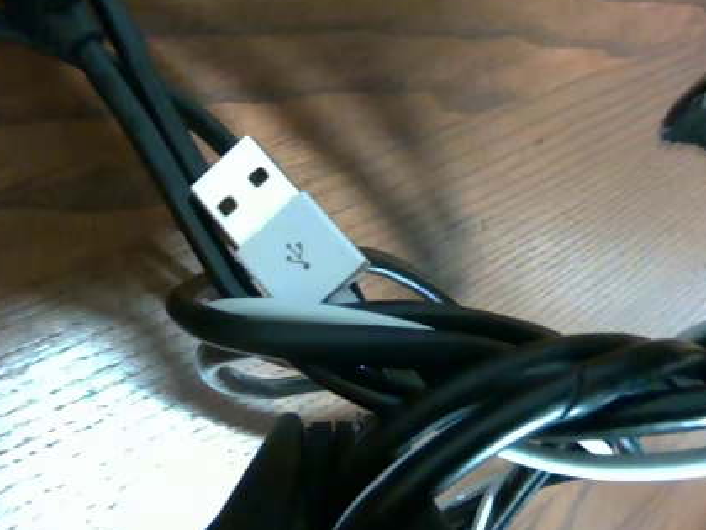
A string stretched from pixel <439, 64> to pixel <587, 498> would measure 23.2 cm.
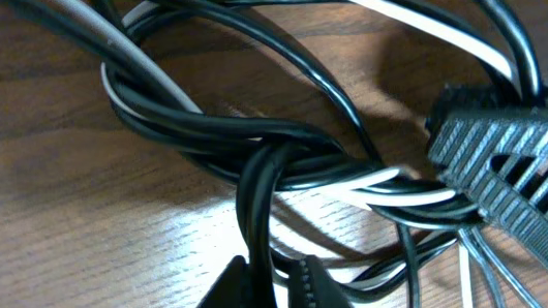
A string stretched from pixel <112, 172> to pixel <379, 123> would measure 9.1 cm.
